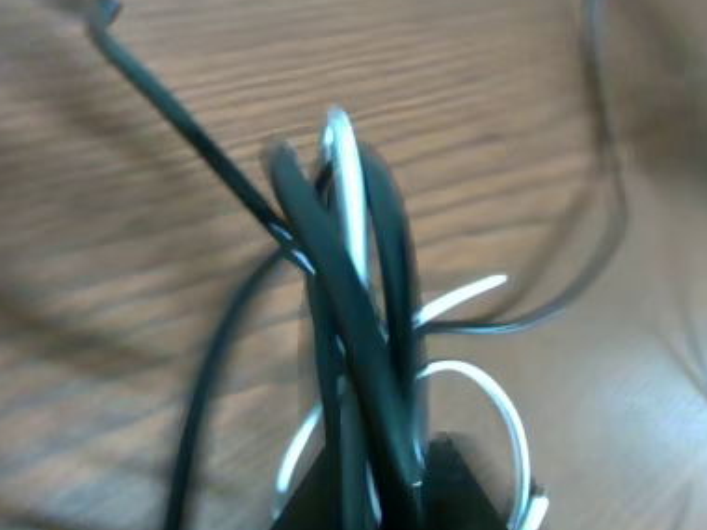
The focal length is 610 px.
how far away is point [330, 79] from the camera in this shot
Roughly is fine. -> 11 inches
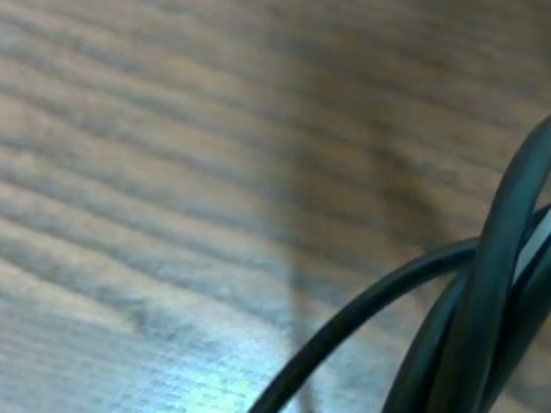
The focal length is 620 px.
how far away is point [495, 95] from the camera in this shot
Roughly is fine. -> 7 inches
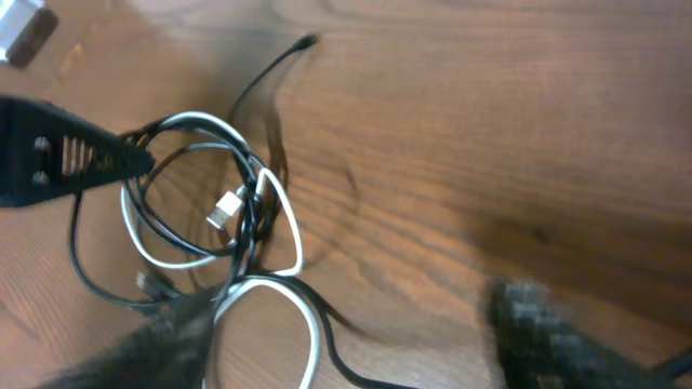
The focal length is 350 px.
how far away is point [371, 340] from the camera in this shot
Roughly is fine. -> 8 inches
